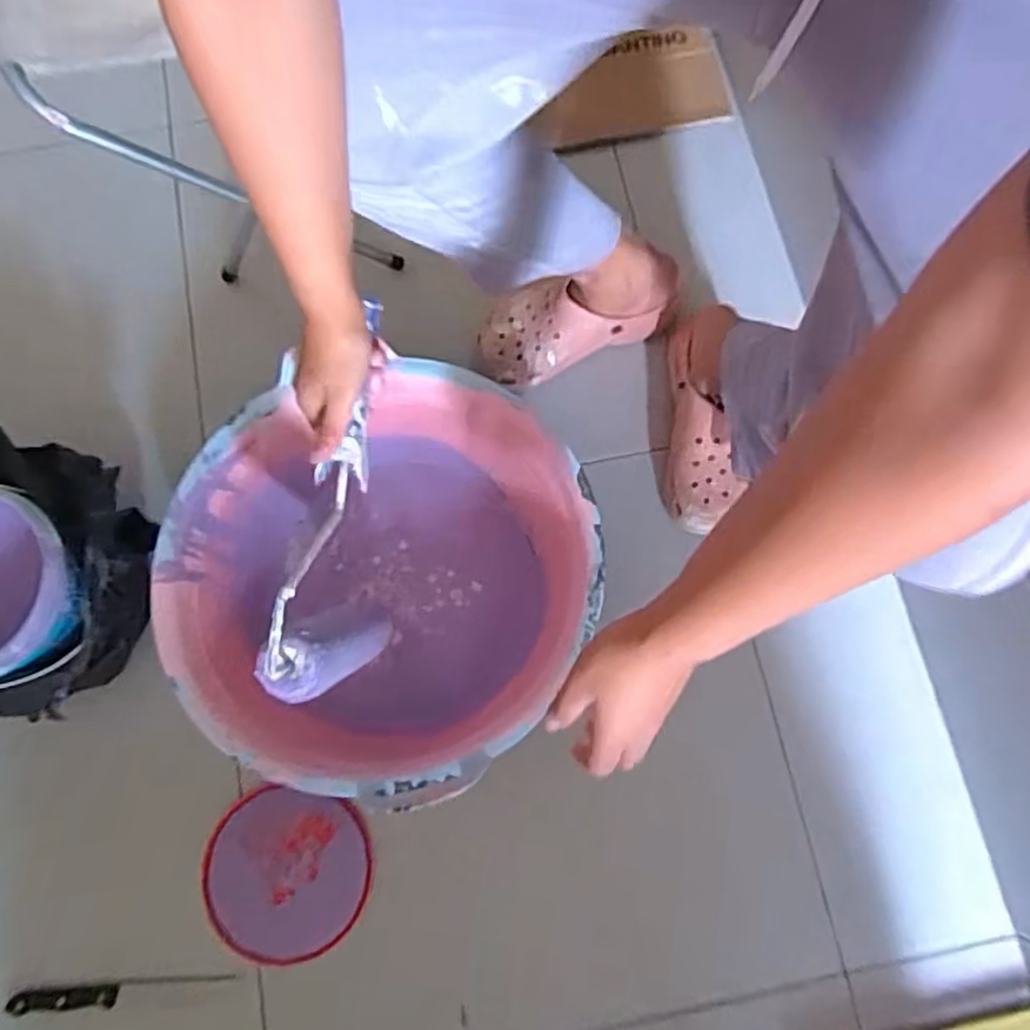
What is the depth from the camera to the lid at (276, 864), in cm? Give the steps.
Opposite edges: (285, 787), (285, 966)
True span across the view ≈ 18.8 cm
Apparent span = 966 - 787 = 179 px
Focal length ≈ 720 px
Distance from the camera = focal length · true span / apparent span = 720 · 18.8 / 179 = 75.6 cm
